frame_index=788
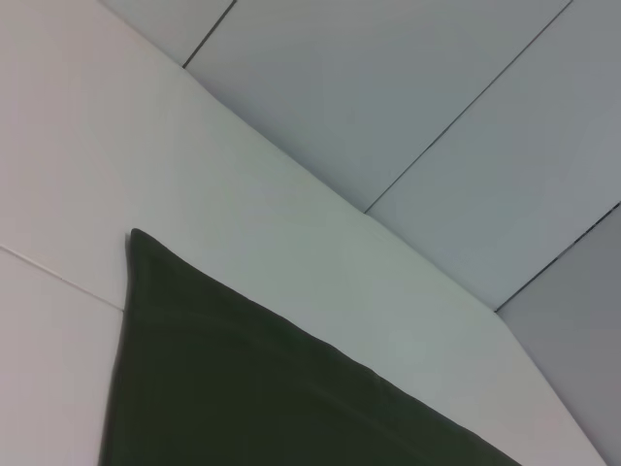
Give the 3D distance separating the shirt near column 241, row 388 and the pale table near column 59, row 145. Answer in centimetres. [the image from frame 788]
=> Roughly 21.7 cm in a straight line.
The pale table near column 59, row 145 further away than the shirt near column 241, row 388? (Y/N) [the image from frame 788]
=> Y.
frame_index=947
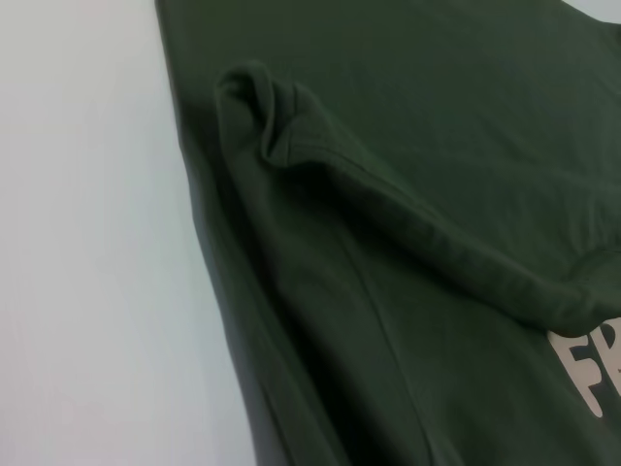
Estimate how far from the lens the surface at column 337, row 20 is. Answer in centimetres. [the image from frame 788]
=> 86.2 cm from the camera.
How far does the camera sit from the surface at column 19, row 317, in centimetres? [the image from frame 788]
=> That's 27.2 cm.
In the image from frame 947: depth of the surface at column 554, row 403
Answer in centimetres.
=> It's roughly 26.7 cm from the lens.
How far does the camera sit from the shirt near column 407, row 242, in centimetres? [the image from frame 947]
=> 24.3 cm from the camera.
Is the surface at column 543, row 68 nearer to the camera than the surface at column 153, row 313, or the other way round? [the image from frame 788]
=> That's the surface at column 153, row 313.
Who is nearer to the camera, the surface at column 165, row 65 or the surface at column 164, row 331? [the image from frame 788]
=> The surface at column 164, row 331, it seems.
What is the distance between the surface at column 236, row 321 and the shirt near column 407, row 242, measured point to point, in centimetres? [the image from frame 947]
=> Around 8.2 cm.
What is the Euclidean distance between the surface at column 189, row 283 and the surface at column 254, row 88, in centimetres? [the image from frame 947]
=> approx 7.2 cm
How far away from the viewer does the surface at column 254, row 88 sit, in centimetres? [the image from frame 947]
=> Somewhere near 20.9 cm.
